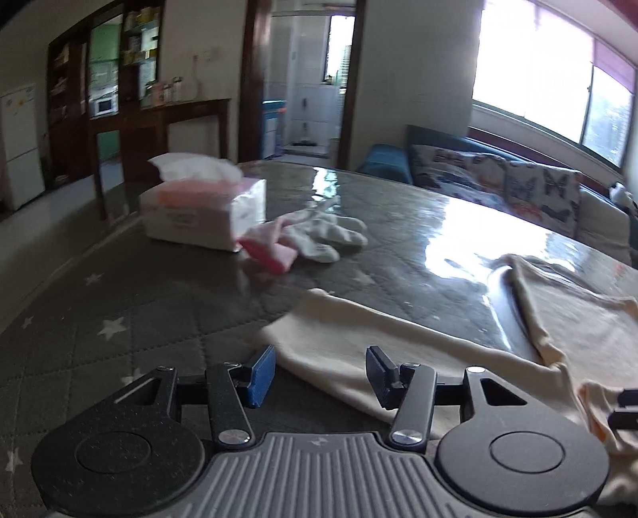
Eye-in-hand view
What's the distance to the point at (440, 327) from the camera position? 0.23 metres
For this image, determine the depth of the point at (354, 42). 1.46 metres
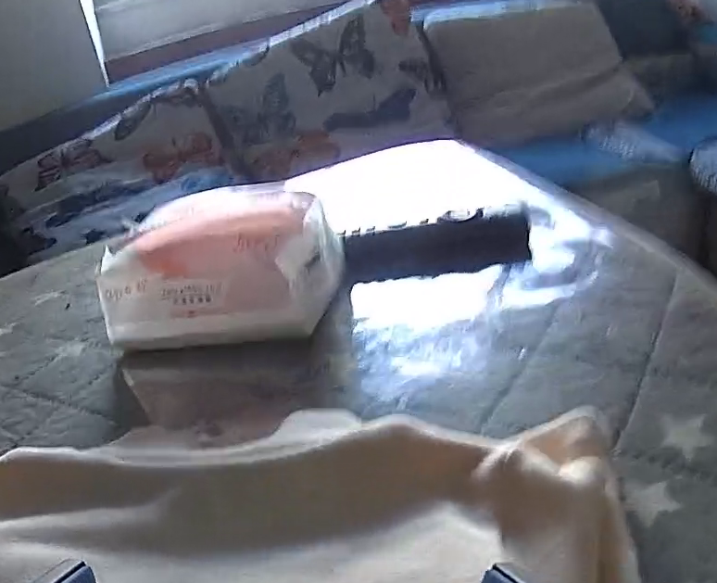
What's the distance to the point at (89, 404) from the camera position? 0.33 metres
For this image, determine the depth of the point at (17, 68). 1.79 metres
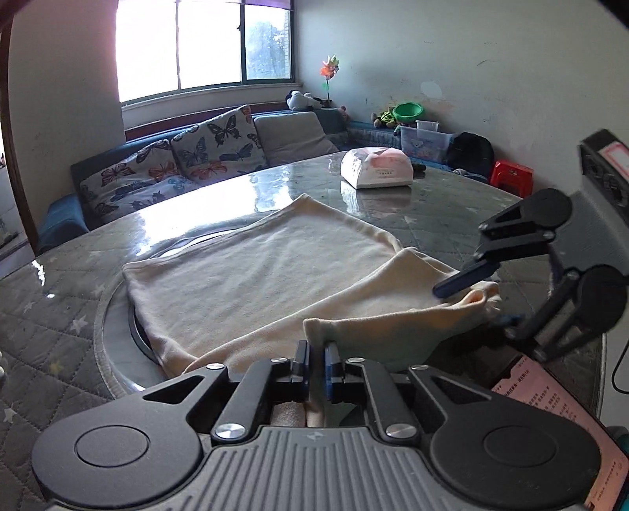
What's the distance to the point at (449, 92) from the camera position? 1.79 metres
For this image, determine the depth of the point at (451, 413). 0.06 metres
